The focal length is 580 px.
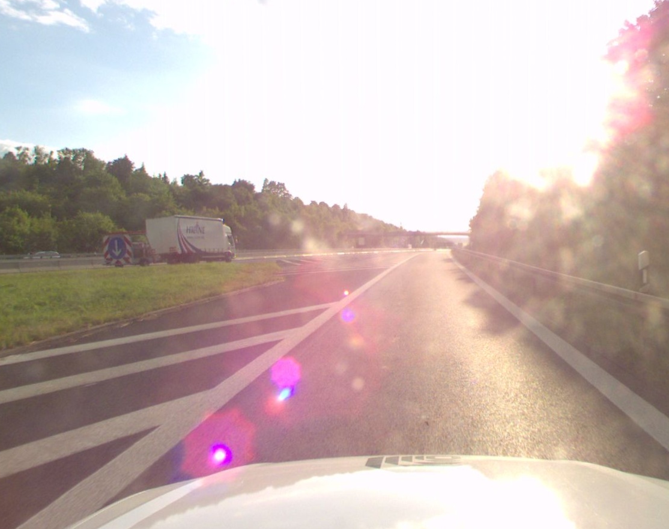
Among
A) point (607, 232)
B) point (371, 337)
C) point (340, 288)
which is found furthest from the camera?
point (607, 232)

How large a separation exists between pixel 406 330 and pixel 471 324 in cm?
135

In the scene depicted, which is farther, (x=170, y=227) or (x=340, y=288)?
(x=170, y=227)

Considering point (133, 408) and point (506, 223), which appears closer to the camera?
point (133, 408)

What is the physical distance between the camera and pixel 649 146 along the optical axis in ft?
48.8

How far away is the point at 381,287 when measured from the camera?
1873 centimetres

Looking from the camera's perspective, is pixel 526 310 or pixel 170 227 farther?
pixel 170 227

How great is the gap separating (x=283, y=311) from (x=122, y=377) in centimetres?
609

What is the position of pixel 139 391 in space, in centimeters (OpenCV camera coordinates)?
(-191, 125, 624)

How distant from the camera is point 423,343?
843cm

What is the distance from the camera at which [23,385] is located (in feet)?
22.1

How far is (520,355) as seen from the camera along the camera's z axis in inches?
288

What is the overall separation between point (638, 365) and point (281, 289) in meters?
13.5

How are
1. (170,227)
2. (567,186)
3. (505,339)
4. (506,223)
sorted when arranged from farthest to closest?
(506,223), (170,227), (567,186), (505,339)

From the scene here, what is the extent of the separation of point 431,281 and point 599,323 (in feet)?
37.7

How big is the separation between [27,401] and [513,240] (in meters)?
42.3

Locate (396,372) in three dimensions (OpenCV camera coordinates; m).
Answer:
(0.74, 1.20, 6.61)

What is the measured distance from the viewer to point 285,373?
673 centimetres

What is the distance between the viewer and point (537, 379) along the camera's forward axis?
6090 millimetres

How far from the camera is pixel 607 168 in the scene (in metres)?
21.2

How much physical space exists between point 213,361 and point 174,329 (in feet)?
10.7

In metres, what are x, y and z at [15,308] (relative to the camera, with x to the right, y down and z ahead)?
(-5.67, 0.75, 11.46)

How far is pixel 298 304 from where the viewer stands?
1403 cm
